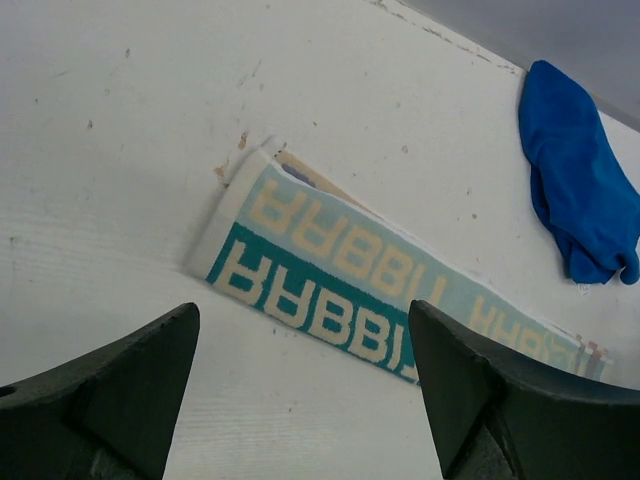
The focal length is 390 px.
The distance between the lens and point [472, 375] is 9.0 cm.
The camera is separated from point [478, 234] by 41.9 cm.
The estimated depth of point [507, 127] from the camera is 45.9 cm.
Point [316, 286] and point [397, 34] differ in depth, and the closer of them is point [316, 286].
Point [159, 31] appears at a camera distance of 29.4 cm.
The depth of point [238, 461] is 28.5 cm.
